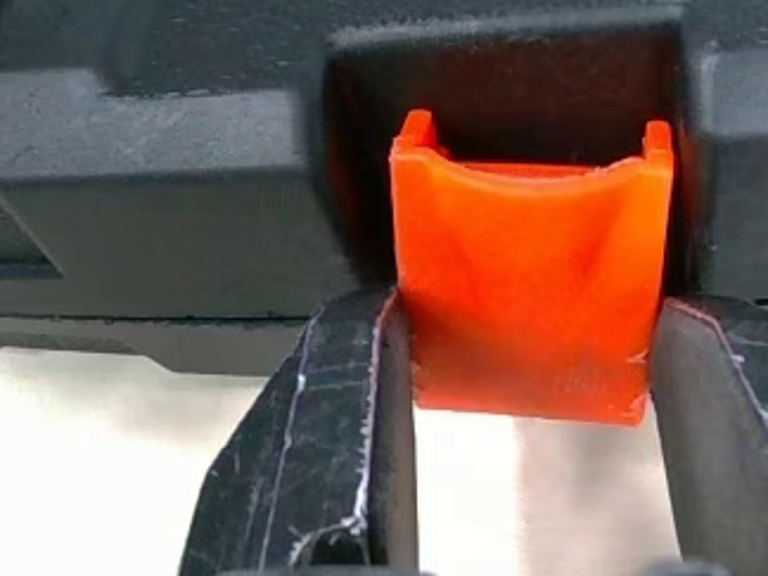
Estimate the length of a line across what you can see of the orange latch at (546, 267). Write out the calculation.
True size: about 2.8 cm
Edges: (398, 260), (661, 273)
Size in pixels = sqrt((661 - 398)^2 + (273 - 260)^2) = 263 px
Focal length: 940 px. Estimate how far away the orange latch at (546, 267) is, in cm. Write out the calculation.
Depth = focal length * true size / size in pixels = 940 * 2.8 / 263 = 10.0 cm
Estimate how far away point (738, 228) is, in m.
0.094
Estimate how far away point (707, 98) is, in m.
0.086
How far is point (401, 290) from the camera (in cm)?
10.3
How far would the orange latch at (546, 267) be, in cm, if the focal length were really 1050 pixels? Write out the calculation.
Depth = focal length * true size / size in pixels = 1050 * 2.8 / 263 = 11.2 cm
